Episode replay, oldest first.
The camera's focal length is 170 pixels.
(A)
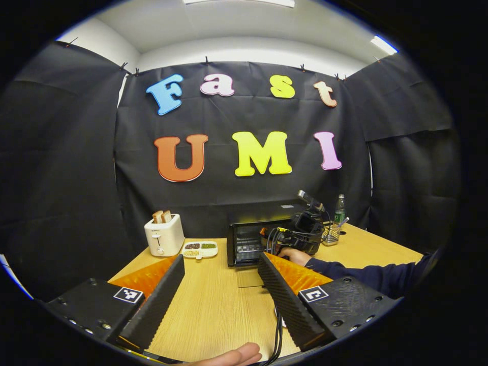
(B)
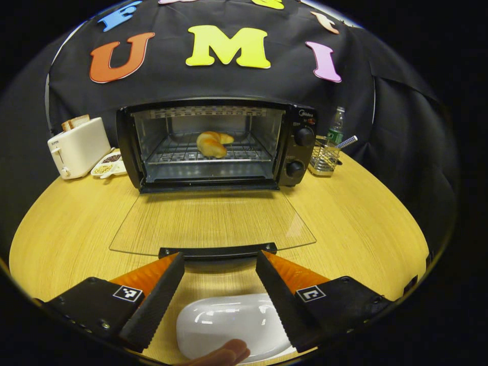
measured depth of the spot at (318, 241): 22.3 centimeters
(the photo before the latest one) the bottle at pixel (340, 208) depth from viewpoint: 69.6 centimeters
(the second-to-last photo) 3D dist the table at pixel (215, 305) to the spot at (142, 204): 72.6 centimeters
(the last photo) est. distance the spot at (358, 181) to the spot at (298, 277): 44.4 centimeters
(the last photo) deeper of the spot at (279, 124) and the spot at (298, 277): the spot at (279, 124)
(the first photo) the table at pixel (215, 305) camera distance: 29.0 centimeters
